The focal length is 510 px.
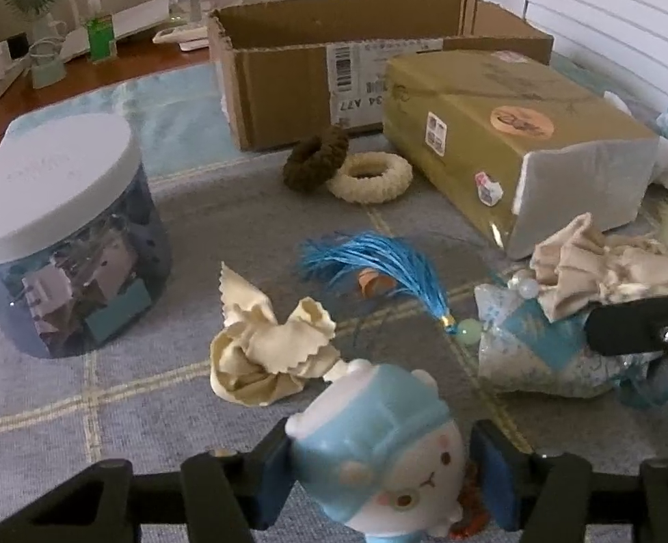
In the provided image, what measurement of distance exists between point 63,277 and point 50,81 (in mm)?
648

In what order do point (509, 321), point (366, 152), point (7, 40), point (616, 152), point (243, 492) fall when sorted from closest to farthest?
point (243, 492) < point (509, 321) < point (616, 152) < point (366, 152) < point (7, 40)

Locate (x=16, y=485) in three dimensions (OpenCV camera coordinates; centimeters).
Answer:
(-12.4, 7.8, 15.5)

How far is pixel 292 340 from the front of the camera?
172 mm

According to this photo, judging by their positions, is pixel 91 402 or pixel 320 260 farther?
pixel 320 260

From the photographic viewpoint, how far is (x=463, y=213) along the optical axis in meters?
0.249

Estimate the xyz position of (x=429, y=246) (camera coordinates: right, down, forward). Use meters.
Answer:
(0.046, -0.012, 0.242)

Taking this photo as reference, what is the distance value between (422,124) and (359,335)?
12.8cm

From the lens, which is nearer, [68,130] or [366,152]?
[68,130]

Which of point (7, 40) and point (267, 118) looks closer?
point (267, 118)

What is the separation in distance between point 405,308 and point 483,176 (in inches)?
2.79

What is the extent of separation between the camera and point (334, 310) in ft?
0.701

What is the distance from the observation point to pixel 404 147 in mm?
292

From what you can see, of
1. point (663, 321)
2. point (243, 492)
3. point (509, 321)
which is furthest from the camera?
point (509, 321)

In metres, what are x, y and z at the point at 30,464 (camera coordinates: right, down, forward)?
(-0.120, 0.071, 0.162)

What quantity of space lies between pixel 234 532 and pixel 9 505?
14.1 cm

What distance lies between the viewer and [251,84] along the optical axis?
0.279m

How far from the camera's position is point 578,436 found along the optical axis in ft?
0.525

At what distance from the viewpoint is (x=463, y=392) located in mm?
179

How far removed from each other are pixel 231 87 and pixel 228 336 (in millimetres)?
172

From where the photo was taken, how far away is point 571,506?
0.072 m

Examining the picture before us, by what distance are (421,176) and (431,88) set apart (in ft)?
0.182

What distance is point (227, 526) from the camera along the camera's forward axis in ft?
0.238
